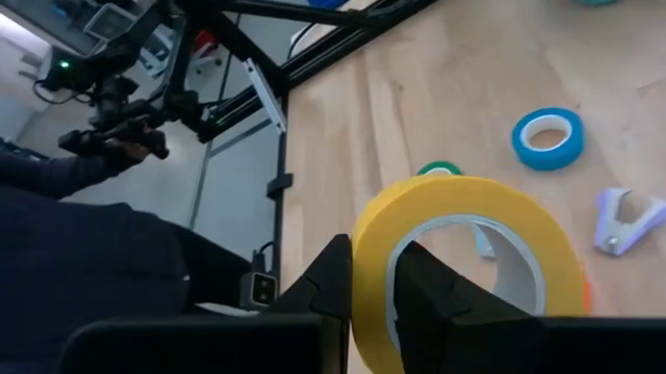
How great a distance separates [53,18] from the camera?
3.88 metres

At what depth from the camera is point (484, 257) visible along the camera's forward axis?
1.140 feet

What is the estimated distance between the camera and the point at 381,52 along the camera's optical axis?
0.59m

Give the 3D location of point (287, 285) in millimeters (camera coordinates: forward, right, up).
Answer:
(490, -69, -139)

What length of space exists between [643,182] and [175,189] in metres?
2.98

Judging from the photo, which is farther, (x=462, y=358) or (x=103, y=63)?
(x=103, y=63)

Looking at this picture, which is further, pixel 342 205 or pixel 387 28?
pixel 387 28

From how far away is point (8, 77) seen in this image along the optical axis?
377.2cm

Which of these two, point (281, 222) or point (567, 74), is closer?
point (567, 74)

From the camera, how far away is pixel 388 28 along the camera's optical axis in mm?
598

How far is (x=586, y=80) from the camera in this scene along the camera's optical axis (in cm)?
36.0

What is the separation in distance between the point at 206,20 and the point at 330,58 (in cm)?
22.8

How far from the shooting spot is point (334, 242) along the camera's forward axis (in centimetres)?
9.7

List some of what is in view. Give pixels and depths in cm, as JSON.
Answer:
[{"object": "yellow tape roll", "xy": [457, 259], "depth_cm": 36.3}]

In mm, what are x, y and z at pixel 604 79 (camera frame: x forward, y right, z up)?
(350, 282, 116)

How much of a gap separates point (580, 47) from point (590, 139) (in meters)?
0.12

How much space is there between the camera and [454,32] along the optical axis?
50.4 centimetres

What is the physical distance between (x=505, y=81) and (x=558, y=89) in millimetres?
63
